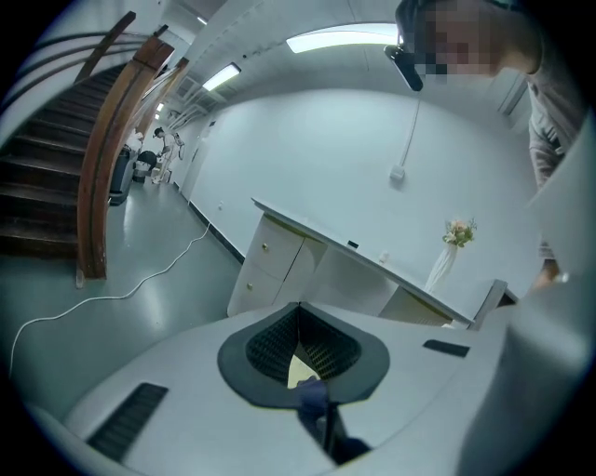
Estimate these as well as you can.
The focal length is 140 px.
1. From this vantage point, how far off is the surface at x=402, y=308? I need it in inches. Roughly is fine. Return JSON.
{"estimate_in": 17}
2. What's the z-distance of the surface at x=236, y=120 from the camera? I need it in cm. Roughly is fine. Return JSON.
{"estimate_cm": 183}
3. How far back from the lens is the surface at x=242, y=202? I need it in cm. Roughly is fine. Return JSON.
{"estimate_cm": 150}
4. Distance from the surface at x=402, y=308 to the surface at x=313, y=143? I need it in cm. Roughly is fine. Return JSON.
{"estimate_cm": 135}
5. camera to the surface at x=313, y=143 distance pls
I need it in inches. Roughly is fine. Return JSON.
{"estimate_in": 45}
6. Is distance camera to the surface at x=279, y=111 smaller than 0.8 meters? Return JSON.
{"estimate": false}
